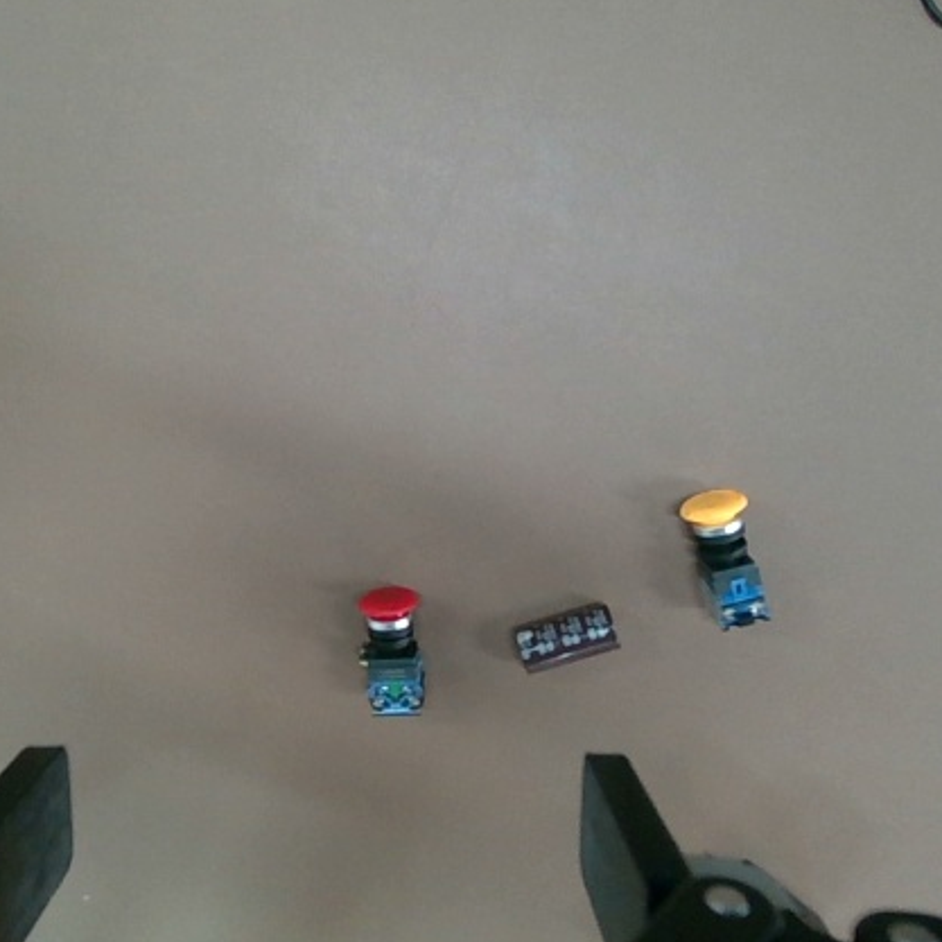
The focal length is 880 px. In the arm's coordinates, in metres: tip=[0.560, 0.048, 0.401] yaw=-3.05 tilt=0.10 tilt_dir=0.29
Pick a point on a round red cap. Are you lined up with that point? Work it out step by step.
Round red cap: at (394, 602)
Where the gripper would land: (427, 465)
Error right in the image ≈ -0.021 m
Error up in the image ≈ -0.084 m
Image right, in the arm's axes = (cos(yaw), sin(yaw)) = (cos(-3.05), sin(-3.05)) = (-0.996, -0.091)
Image up, in the arm's axes = (-sin(yaw), cos(yaw)) = (0.091, -0.996)
Move = error right × image right + error up × image up = -0.021 × (-0.996, -0.091) + (-0.084) × (0.091, -0.996) = (0.013, 0.086) m
Target = tip + move = (0.560, 0.048) + (0.013, 0.086) = (0.573, 0.134) m
Length of the move = √(0.013² + 0.086²) = 0.087 m
Lined up (within 0.02 m)? 0.087 ≥ 0.02, so no
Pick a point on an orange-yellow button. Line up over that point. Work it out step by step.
Orange-yellow button: at (714, 509)
Where the gripper would land: (427, 465)
Error right in the image ≈ 0.173 m
Error up in the image ≈ -0.022 m
Image right, in the arm's axes = (cos(yaw), sin(yaw)) = (cos(-3.05), sin(-3.05)) = (-0.996, -0.091)
Image up, in the arm's axes = (-sin(yaw), cos(yaw)) = (0.091, -0.996)
Move = error right × image right + error up × image up = 0.173 × (-0.996, -0.091) + (-0.022) × (0.091, -0.996) = (-0.174, 0.006) m
Target = tip + move = (0.560, 0.048) + (-0.174, 0.006) = (0.386, 0.054) m
Length of the move = √((-0.174)² + 0.006²) = 0.174 m
Lined up to begin with (within 0.02 m)? 0.174 ≥ 0.02, so no
